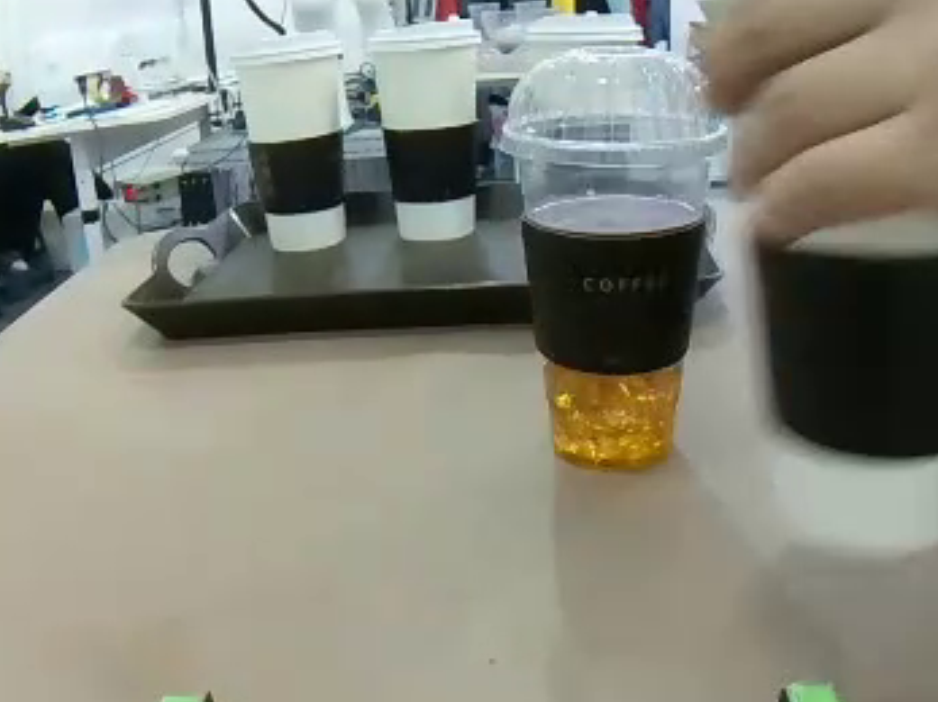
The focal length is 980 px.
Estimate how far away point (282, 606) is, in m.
0.350
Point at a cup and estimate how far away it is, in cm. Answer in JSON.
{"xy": [290, 79], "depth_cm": 68.7}
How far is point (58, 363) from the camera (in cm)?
59.2
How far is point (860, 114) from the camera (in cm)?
18.1
